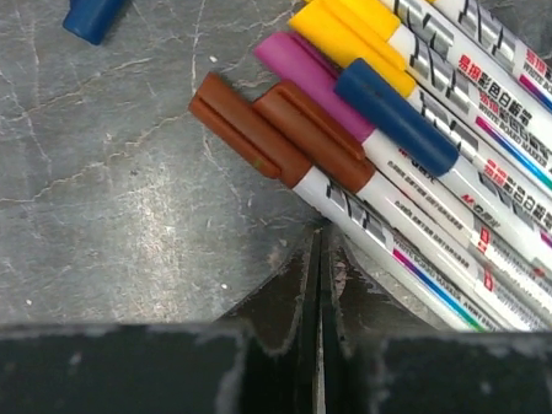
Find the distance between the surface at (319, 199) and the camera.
about 14.1 centimetres
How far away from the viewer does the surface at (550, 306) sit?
about 14.3 centimetres
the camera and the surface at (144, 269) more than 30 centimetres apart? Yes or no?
no
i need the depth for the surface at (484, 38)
about 13.8 centimetres
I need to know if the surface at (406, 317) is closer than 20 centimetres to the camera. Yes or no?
yes
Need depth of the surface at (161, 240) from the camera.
about 15.2 centimetres
